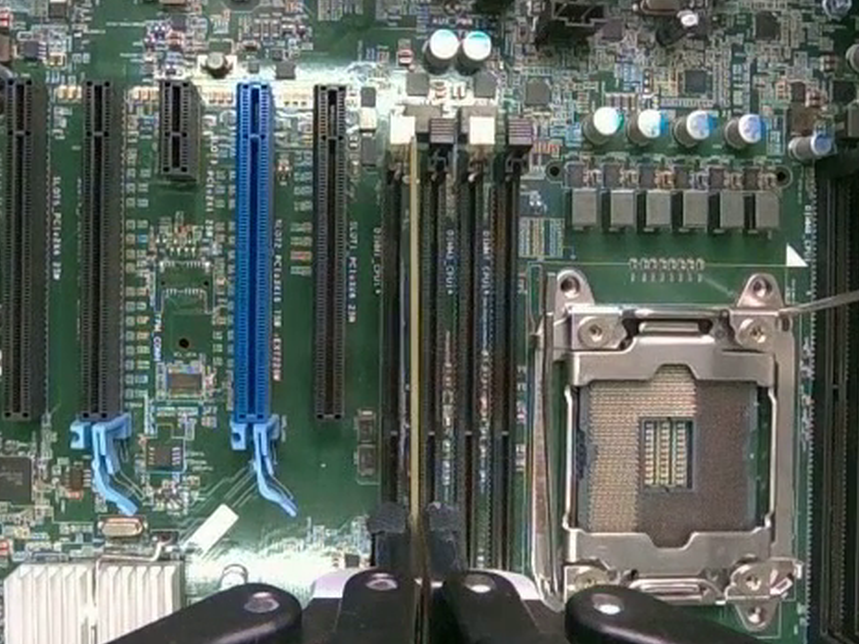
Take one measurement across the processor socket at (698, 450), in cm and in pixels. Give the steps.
Real size ≈ 7.7 cm
Edge pixels: (530, 447), (793, 453)
Size in the image = √((793 − 530)² + (453 − 447)²) = 263 px
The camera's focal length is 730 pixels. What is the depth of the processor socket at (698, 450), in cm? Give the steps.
Distance = focal length × real size / size in the image = 730 × 7.7 / 263 = 21.4 cm
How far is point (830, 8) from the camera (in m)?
0.21
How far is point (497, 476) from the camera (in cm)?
20.2
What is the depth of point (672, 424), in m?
0.20
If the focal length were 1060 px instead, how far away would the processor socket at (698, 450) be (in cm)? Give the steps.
Distance = focal length × real size / size in the image = 1060 × 7.7 / 263 = 31.0 cm
